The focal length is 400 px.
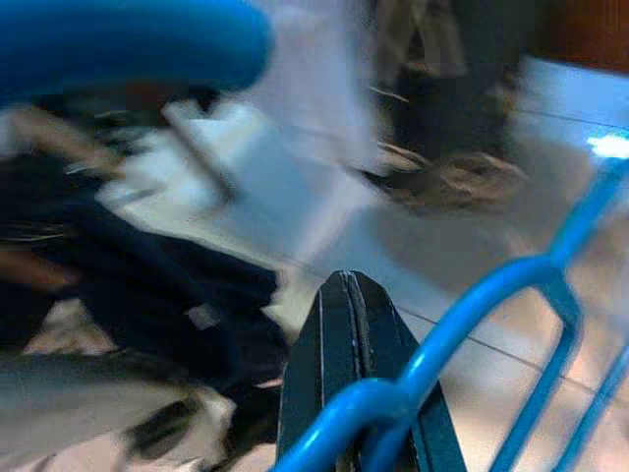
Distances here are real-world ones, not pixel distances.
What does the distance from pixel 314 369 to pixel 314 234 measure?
0.88m

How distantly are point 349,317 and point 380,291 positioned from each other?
0.01 metres

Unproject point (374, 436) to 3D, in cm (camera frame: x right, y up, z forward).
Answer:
(1.0, -3.2, 6.1)

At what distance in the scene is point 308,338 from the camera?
0.258 ft

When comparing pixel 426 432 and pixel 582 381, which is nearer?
pixel 426 432

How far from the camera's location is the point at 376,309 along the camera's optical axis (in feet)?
0.27

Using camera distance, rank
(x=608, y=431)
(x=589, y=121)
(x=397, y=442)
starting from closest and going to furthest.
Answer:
(x=397, y=442), (x=608, y=431), (x=589, y=121)

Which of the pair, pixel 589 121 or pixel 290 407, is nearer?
pixel 290 407

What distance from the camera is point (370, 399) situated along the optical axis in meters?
0.06

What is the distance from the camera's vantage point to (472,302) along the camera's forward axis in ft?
0.27

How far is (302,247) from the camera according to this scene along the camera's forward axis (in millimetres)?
947

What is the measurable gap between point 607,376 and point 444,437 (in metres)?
0.78

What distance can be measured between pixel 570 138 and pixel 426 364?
1.00 meters

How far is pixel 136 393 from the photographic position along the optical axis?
330 mm

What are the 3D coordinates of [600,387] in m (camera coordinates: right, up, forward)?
(0.477, -0.263, 0.649)

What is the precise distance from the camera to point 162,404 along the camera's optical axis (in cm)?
35.2

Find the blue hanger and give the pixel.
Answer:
(462, 325)

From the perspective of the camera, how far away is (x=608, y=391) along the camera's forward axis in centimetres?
64.1
